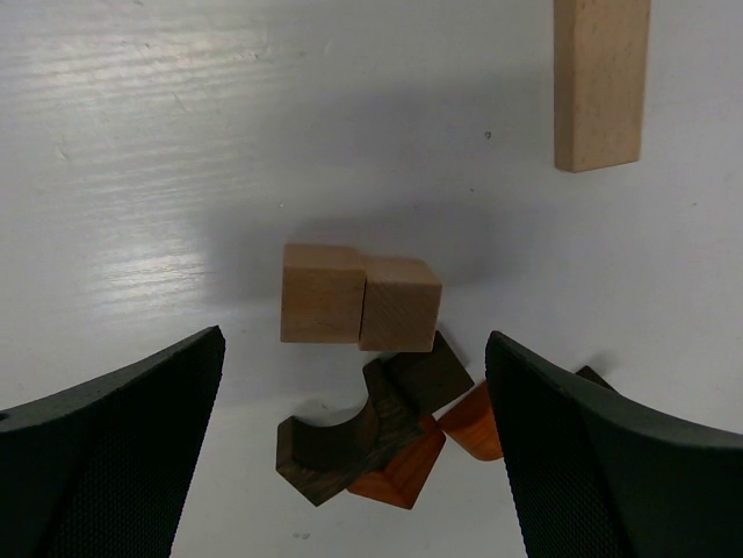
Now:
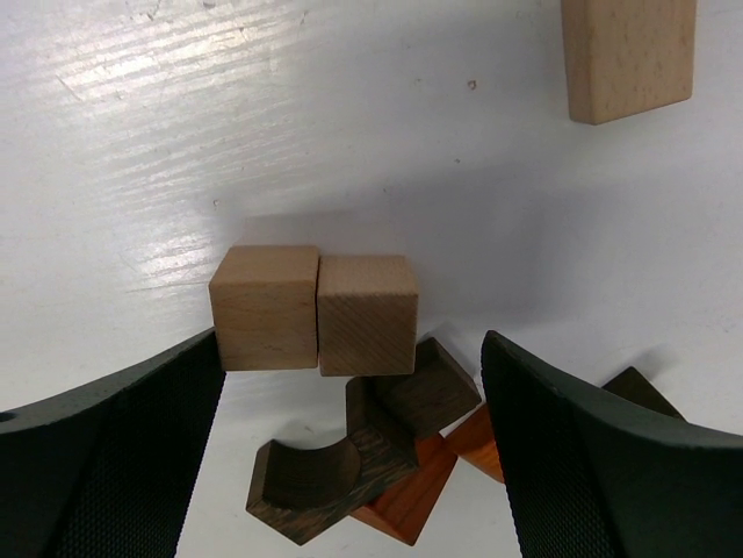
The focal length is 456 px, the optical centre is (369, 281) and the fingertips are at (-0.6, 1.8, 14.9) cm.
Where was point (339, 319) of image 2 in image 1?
[381, 302]
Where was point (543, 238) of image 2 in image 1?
[531, 257]
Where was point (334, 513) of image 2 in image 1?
[351, 475]
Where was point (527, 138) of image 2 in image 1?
[524, 178]
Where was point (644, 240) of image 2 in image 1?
[602, 264]
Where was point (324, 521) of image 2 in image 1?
[341, 482]
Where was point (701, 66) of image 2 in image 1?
[644, 140]
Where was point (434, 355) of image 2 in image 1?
[440, 343]
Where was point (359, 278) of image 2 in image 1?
[395, 272]
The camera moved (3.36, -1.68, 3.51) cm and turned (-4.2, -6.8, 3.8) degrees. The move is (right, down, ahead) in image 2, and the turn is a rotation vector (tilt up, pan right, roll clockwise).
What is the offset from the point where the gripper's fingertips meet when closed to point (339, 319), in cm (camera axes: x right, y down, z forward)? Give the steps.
In image 1: (381, 302)
Lens distortion: small
With the camera's turn undone = (381, 302) rotated by (4.2, 6.8, -3.8) degrees = (436, 266)
Shift in x = 436 - 339 = 97 px
Pixels from centre = 436 - 369 = 67 px
Depth = (focal length * move right - pixels from centre * move ahead) / shift = (456 * 3.36 - 67 * 3.51) / 97 = (1532.16 - 235.17) / 97 = 1296.99 / 97 = 13.4 cm
Right of the camera = (x - centre x) * depth / focal length = (339 - 369) * 13.4 / 456 = -0.9 cm
Down from the camera = (y - centre y) * depth / focal length = (319 - 281) * 13.4 / 456 = 1.1 cm
Offset = (right, down, depth) - fingertips = (-0.9, 1.1, 13.4) - (-0.6, 1.8, 14.9) = (-0.3, -0.7, -1.5) cm
Would the fingertips close on that exact spot? maybe
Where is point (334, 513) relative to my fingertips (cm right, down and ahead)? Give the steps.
In image 1: (351, 475)
Lens distortion: small
With the camera's turn undone = (351, 475) rotated by (4.2, 6.8, -3.8) degrees = (416, 436)
Shift in x = 416 - 334 = 82 px
Pixels from centre = 416 - 369 = 47 px
Depth = (focal length * move right - pixels from centre * move ahead) / shift = (456 * 3.36 - 47 * 3.51) / 82 = (1532.16 - 164.97) / 82 = 1367.19 / 82 = 16.7 cm
Right of the camera = (x - centre x) * depth / focal length = (334 - 369) * 16.7 / 456 = -1.3 cm
Down from the camera = (y - centre y) * depth / focal length = (513 - 281) * 16.7 / 456 = 8.5 cm
Offset = (right, down, depth) - fingertips = (-1.3, 8.5, 16.7) - (-0.6, 1.8, 14.9) = (-0.7, 6.7, 1.8) cm
Would the fingertips close on that exact spot? no
